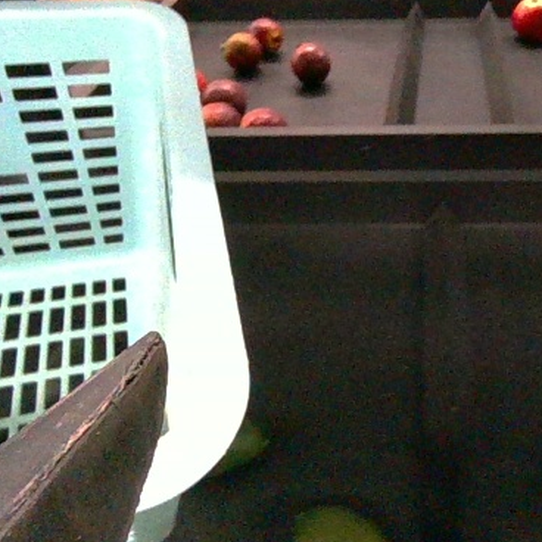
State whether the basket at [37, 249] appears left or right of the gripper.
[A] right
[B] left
B
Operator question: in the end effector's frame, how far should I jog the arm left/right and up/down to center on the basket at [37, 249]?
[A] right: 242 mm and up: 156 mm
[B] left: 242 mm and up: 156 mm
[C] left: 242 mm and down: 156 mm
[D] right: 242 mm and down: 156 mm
C
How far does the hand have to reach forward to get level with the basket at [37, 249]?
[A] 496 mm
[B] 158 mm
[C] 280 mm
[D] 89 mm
C
